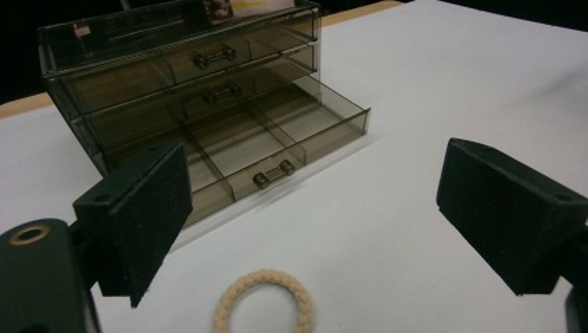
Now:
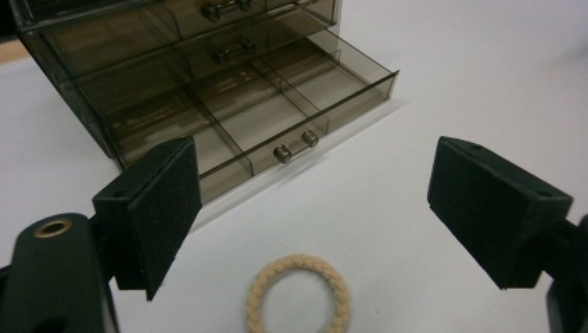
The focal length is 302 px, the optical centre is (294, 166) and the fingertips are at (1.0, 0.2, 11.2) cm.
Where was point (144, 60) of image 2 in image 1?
[145, 101]
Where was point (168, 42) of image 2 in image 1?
[166, 86]
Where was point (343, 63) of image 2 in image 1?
[324, 103]
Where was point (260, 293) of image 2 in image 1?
[228, 304]
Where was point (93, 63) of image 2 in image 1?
[101, 103]
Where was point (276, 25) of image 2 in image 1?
[261, 72]
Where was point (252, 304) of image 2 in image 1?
[220, 313]
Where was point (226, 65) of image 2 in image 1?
[218, 107]
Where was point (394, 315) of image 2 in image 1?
[355, 327]
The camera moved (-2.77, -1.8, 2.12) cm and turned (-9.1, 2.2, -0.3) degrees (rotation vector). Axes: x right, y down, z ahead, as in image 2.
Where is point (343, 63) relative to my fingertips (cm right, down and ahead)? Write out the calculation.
Same point in image 1: (324, 103)
Lens distortion: small
Corrected for the turn = (324, 103) rotated by (9.1, -2.2, 0.3) degrees = (314, 51)
Parallax in x = 314 - 343 = -29 px
Pixels from centre = 314 - 294 = 20 px
Depth = (focal length * move right - pixels from centre * move ahead) / parallax = (302 * (-2.77) - 20 * 2.12) / (-29) = (-836.54 - 42.4) / (-29) = -878.94 / (-29) = 30.3 cm
Right of the camera = (x - centre x) * depth / focal length = (343 - 294) * 30.3 / 302 = 4.9 cm
Down from the camera = (y - centre y) * depth / focal length = (63 - 166) * 30.3 / 302 = -10.3 cm
From the fingertips = (right, down, depth) - fingertips = (4.9, -10.3, 30.3) - (1.0, 0.2, 11.2) = (3.9, -10.5, 19.1) cm
Between the fingers? no
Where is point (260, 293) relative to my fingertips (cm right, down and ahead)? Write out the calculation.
Same point in image 1: (228, 304)
Lens distortion: small
Corrected for the turn = (228, 304) rotated by (9.1, -2.2, 0.3) degrees = (219, 250)
Parallax in y = 250 - 293 = -43 px
Pixels from centre = 250 - 166 = 84 px
Depth = (focal length * move down - pixels from centre * move ahead) / parallax = (302 * (-1.8) - 84 * 2.12) / (-43) = (-543.6 - 178.08) / (-43) = -721.68 / (-43) = 16.8 cm
Right of the camera = (x - centre x) * depth / focal length = (260 - 294) * 16.8 / 302 = -1.9 cm
Down from the camera = (y - centre y) * depth / focal length = (293 - 166) * 16.8 / 302 = 7.1 cm
From the fingertips = (right, down, depth) - fingertips = (-1.9, 7.1, 16.8) - (1.0, 0.2, 11.2) = (-2.9, 6.9, 5.6) cm
Between the fingers? no
